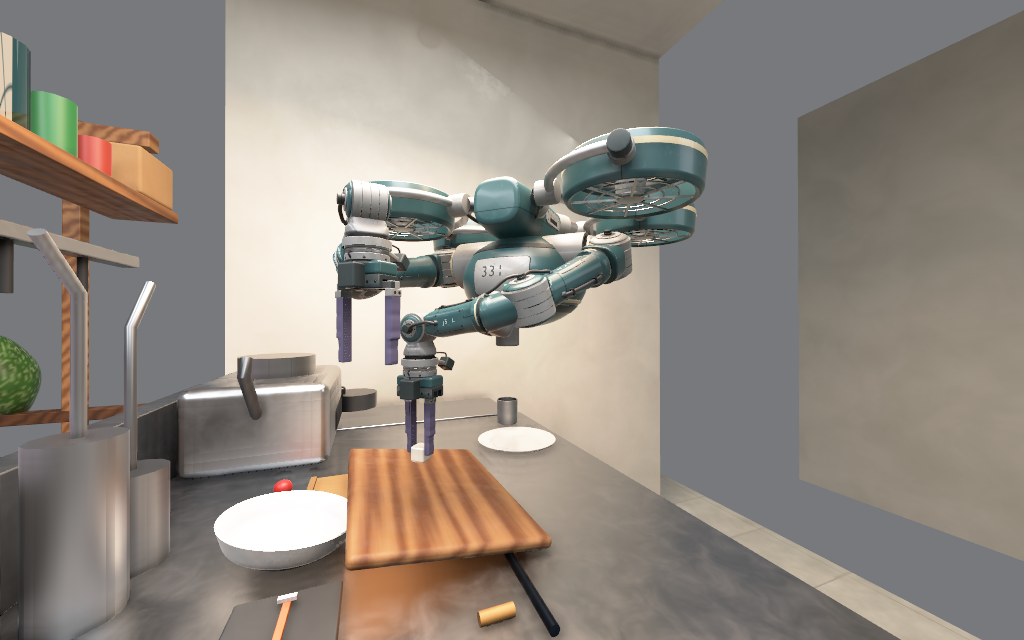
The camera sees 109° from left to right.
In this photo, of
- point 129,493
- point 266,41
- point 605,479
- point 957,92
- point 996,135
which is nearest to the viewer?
point 129,493

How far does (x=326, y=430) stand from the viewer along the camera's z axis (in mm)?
1036

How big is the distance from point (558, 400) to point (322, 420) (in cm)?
134.3

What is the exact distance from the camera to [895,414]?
248.8 cm

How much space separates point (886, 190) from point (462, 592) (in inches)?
140.04

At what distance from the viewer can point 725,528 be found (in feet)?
7.615

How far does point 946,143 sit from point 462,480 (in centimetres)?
345.8

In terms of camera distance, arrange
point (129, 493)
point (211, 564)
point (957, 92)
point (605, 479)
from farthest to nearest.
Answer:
1. point (957, 92)
2. point (605, 479)
3. point (211, 564)
4. point (129, 493)

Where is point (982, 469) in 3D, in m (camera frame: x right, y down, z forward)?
(2.735, 0.869, 2.135)

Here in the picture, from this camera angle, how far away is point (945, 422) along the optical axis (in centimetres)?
227.2

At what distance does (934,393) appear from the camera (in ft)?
7.600

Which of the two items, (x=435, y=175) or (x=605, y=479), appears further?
(x=435, y=175)

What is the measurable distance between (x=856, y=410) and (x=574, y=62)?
3.102 metres

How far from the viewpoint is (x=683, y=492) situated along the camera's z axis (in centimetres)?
281.0

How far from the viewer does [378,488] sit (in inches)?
29.97

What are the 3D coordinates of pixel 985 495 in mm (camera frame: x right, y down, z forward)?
(2739, 1015, 2125)

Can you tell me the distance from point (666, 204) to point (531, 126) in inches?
62.91

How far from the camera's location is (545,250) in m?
0.746

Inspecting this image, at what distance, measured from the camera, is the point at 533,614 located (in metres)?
0.514

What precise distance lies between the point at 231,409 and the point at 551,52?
2294 millimetres

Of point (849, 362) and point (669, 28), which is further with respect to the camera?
point (849, 362)

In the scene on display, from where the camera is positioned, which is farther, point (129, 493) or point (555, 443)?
point (555, 443)

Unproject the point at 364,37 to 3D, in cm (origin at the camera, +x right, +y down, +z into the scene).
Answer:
(-69.4, -132.9, 172.9)
